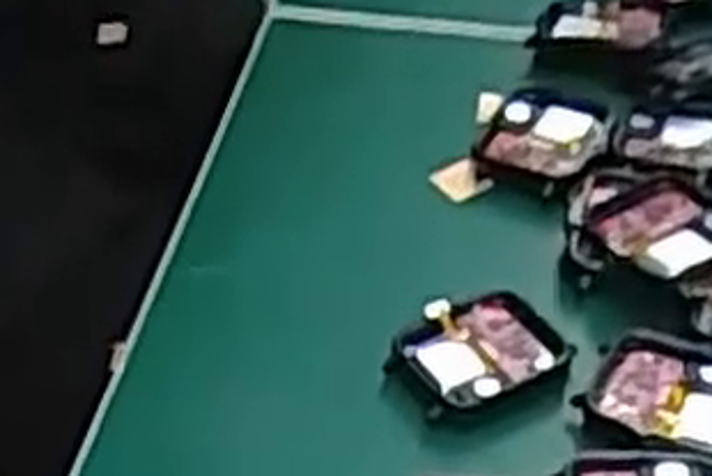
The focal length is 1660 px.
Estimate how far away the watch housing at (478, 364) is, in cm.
47.3
